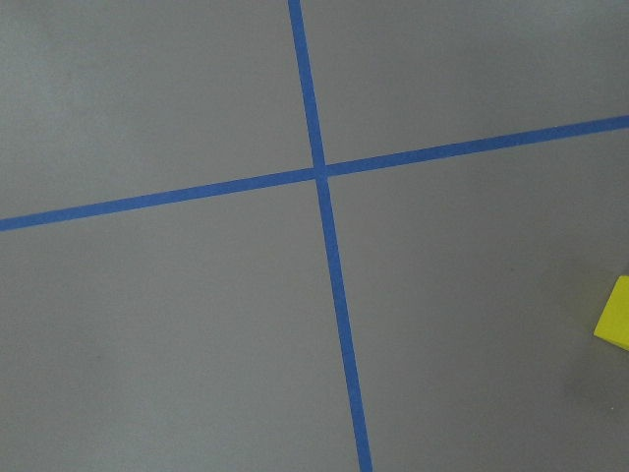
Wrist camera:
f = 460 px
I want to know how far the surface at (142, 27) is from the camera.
394 millimeters.

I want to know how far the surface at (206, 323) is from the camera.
381 millimeters.

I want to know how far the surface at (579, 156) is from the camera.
365 millimeters.

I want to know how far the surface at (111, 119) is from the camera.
393 millimeters.

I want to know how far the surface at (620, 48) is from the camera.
365 millimeters.

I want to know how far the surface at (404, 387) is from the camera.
368 millimeters.

